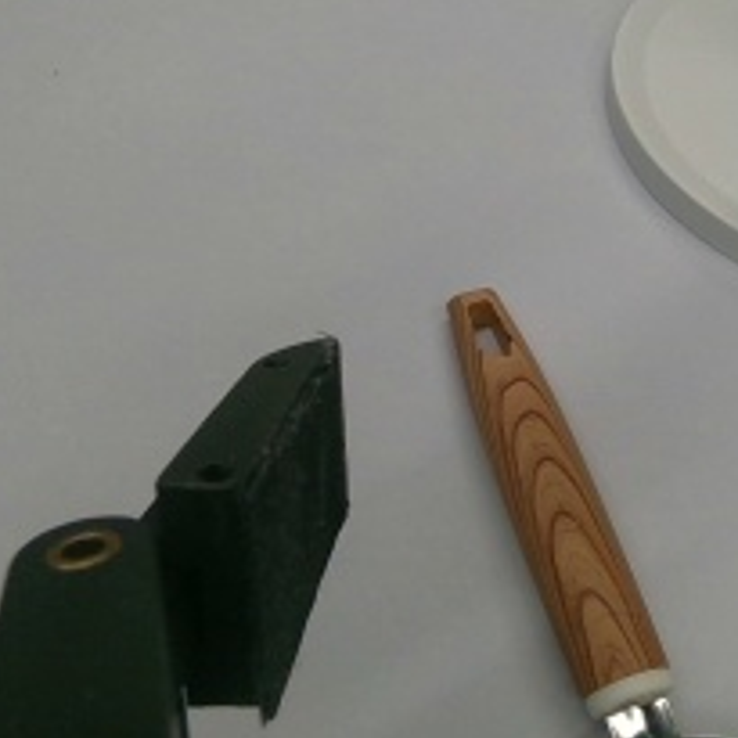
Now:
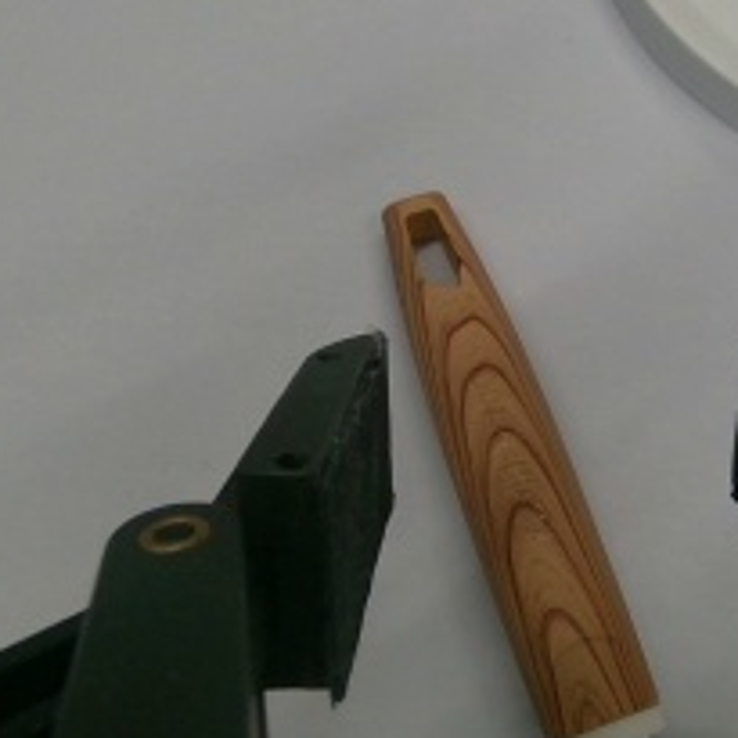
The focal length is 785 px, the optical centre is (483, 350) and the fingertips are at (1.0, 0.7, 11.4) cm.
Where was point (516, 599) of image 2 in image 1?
[556, 582]
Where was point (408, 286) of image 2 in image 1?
[469, 358]
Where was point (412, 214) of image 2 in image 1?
[472, 303]
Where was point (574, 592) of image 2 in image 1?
[602, 577]
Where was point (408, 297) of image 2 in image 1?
[469, 366]
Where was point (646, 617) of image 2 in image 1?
[658, 615]
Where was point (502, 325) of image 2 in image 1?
[542, 385]
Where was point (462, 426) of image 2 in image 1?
[513, 457]
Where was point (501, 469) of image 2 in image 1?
[544, 487]
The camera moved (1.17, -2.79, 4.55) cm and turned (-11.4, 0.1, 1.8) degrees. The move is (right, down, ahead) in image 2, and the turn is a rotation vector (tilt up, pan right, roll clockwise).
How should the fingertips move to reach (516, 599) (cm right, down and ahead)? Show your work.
Match in image 1: (556, 582)
Lens distortion: small
With the camera's turn undone = (556, 582) rotated by (11.4, -0.1, -1.8) degrees = (557, 417)
Parallax in y = 417 − 599 = -182 px
Pixels from centre = 417 − 350 = 67 px
Depth = (focal length × move down − pixels from centre × move ahead) / parallax = (785 × (-2.79) − 67 × 4.55) / (-182) = (-2190.15 − 304.85) / (-182) = -2495 / (-182) = 13.7 cm
Right of the camera = (x − centre x) × depth / focal length = (516 − 483) × 13.7 / 785 = 0.6 cm
Down from the camera = (y − centre y) × depth / focal length = (599 − 350) × 13.7 / 785 = 4.3 cm
From the fingertips = (right, down, depth) − fingertips = (0.6, 4.3, 13.7) − (1.0, 0.7, 11.4) = (-0.4, 3.6, 2.3) cm
Between the fingers? no
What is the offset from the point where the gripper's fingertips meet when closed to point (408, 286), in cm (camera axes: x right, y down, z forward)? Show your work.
Match in image 1: (469, 358)
Lens distortion: small
With the camera's turn undone = (469, 358) rotated by (11.4, -0.1, -1.8) degrees = (465, 201)
Parallax in y = 201 − 286 = -85 px
Pixels from centre = 201 − 350 = -149 px
Depth = (focal length × move down − pixels from centre × move ahead) / parallax = (785 × (-2.79) − (-149) × 4.55) / (-85) = (-2190.15 − (-677.95)) / (-85) = -1512.2 / (-85) = 17.8 cm
Right of the camera = (x − centre x) × depth / focal length = (408 − 483) × 17.8 / 785 = -1.7 cm
Down from the camera = (y − centre y) × depth / focal length = (286 − 350) × 17.8 / 785 = -1.5 cm
From the fingertips = (right, down, depth) − fingertips = (-1.7, -1.5, 17.8) − (1.0, 0.7, 11.4) = (-2.7, -2.2, 6.4) cm
Between the fingers? no
